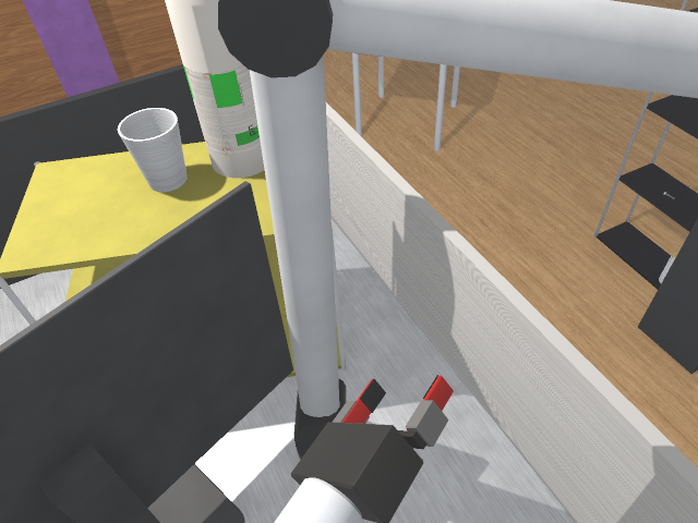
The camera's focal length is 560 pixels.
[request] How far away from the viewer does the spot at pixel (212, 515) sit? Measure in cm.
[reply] 76.5 cm
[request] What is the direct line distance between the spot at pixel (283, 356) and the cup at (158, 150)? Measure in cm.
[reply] 31.8 cm
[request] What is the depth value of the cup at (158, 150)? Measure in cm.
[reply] 69.4 cm
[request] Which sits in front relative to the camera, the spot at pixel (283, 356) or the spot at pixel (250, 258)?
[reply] the spot at pixel (250, 258)
